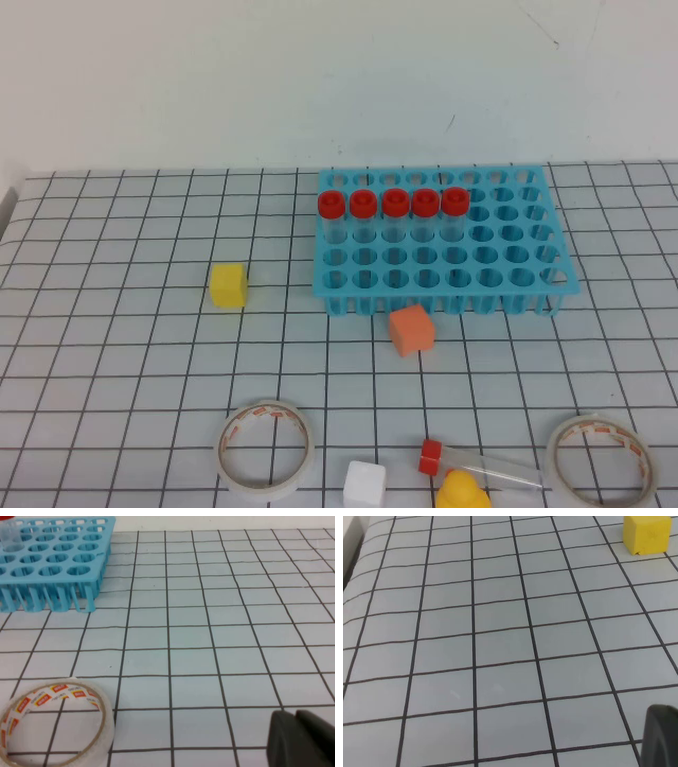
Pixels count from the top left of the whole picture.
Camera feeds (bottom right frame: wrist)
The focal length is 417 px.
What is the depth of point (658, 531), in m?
0.416
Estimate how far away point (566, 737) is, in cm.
27.0
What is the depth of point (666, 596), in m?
0.379
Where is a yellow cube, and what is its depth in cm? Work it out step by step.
Pixel: (646, 530)
Opposite edges: (623, 530), (670, 530)
Span in pixels = 670 - 623 = 47 px
True span: about 4.8 cm
Distance from the camera = focal length * true span / span in pixels = 417 * 4.8 / 47 = 42.6 cm
